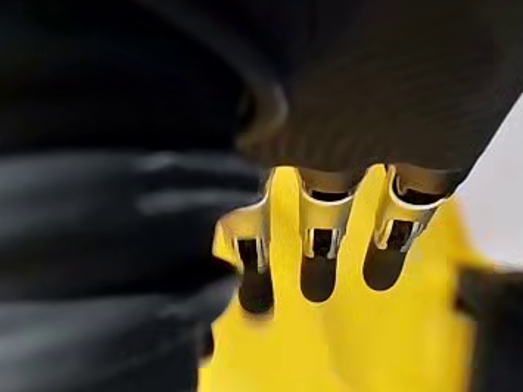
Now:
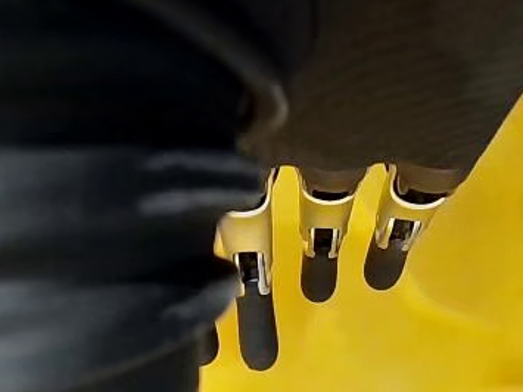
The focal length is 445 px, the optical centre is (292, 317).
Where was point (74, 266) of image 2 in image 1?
on the gripper
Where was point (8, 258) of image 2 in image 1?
on the gripper
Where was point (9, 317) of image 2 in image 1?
on the gripper
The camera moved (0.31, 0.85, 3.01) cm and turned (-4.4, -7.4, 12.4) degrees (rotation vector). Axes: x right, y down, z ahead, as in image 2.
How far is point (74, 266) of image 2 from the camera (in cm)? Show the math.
Same point in image 1: it moves with the camera, so can't triangulate
Estimated depth ≈ 4.6 cm
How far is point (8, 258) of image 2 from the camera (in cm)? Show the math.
Same point in image 1: it moves with the camera, so can't triangulate
Estimated depth ≈ 4.3 cm
